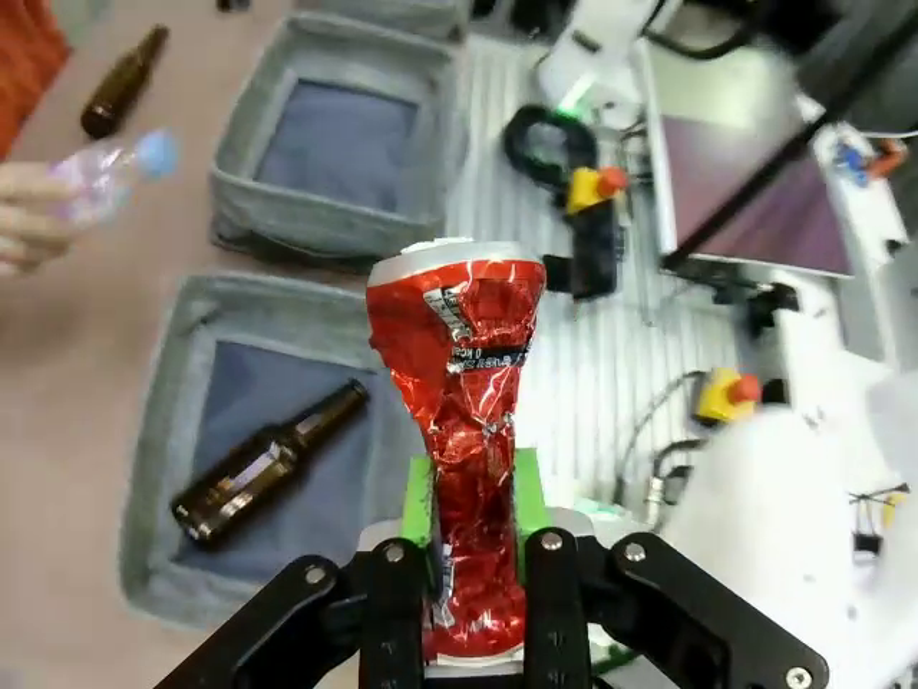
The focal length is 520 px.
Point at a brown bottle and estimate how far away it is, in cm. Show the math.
Position in the image: (278, 452)
Endpoints: (255, 434), (293, 483)
Apparent size = sqrt((293 - 255)^2 + (483 - 434)^2) = 62 px
True size: about 5.0 cm
Distance = focal length * true size / apparent size = 520 * 5.0 / 62 = 41.9 cm
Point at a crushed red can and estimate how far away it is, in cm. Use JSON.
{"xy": [451, 307], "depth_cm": 12.8}
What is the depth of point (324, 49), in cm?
55.3
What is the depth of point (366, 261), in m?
0.493
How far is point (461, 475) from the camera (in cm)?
14.0
